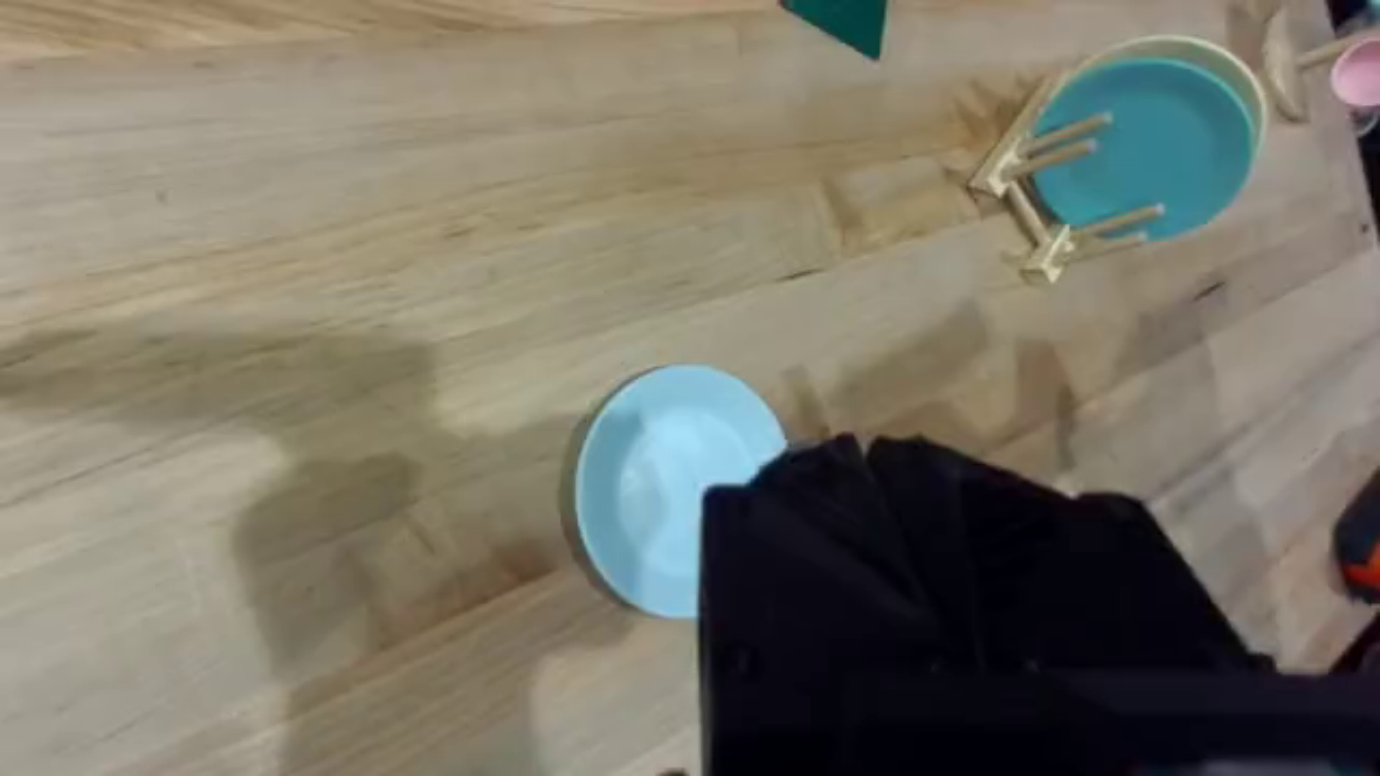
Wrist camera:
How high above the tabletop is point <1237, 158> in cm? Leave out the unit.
11.1

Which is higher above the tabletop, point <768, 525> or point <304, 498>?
point <768, 525>

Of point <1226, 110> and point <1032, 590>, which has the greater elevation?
point <1032, 590>

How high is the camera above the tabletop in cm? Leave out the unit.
32.0

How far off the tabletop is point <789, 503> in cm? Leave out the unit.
21.5

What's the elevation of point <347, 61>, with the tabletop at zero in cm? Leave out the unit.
0.0

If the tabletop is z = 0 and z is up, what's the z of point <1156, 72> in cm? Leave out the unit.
9.7

